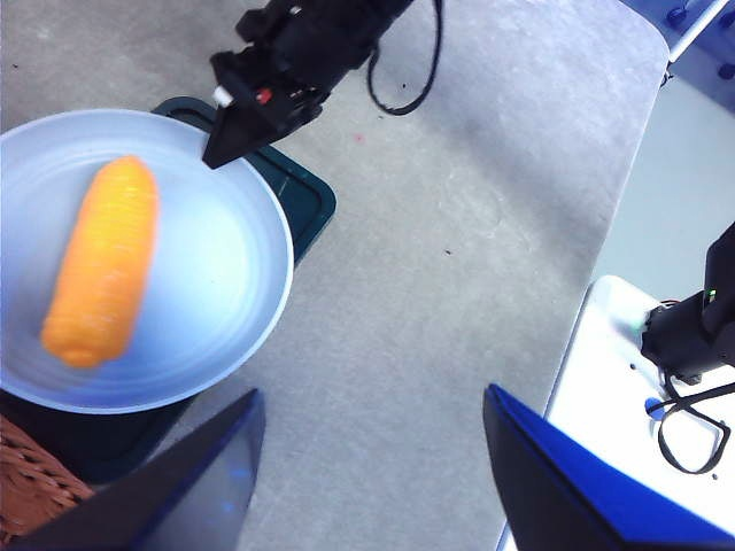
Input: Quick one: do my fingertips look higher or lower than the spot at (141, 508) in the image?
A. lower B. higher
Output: B.
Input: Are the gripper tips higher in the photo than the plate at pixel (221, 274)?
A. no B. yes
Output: A.
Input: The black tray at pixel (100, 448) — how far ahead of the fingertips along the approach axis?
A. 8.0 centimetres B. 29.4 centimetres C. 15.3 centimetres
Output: C.
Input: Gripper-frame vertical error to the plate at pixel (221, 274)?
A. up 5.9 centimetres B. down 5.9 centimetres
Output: B.
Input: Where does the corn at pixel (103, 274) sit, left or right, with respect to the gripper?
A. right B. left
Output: B.
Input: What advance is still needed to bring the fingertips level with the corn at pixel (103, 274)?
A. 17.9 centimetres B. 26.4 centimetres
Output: A.
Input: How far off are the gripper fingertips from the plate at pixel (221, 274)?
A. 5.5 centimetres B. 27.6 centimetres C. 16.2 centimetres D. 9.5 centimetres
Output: B.
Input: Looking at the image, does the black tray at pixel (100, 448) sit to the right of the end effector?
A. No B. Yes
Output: A.
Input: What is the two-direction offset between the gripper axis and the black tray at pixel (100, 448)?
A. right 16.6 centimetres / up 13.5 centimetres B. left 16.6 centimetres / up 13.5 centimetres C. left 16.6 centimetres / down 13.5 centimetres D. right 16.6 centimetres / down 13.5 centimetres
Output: C.
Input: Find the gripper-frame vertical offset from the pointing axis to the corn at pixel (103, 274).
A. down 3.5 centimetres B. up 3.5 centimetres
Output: A.
